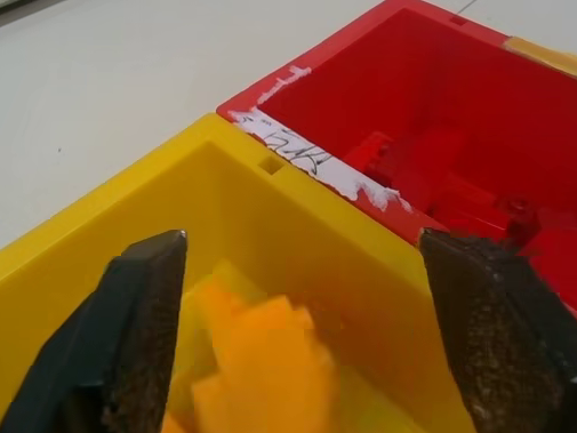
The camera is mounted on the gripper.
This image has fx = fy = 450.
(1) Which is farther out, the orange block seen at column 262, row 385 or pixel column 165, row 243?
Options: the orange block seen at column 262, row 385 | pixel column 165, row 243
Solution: the orange block seen at column 262, row 385
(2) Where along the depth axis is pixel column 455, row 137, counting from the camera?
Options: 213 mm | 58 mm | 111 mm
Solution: 213 mm
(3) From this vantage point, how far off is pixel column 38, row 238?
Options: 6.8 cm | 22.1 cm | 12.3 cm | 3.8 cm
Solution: 12.3 cm
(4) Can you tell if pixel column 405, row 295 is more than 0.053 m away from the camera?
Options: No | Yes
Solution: Yes
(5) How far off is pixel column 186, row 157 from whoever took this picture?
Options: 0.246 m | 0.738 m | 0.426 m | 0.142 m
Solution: 0.142 m
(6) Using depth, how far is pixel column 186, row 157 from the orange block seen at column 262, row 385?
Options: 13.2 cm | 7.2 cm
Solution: 7.2 cm
